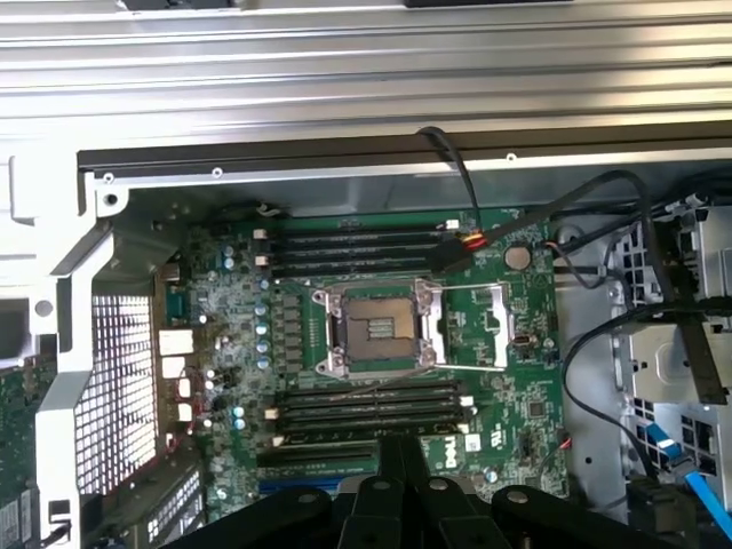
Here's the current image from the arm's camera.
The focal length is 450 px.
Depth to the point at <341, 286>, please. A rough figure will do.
Its depth is about 354 millimeters.
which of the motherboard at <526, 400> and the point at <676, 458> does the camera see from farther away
I'd go with the motherboard at <526, 400>.
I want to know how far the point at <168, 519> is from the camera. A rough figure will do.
Close to 279 millimeters.
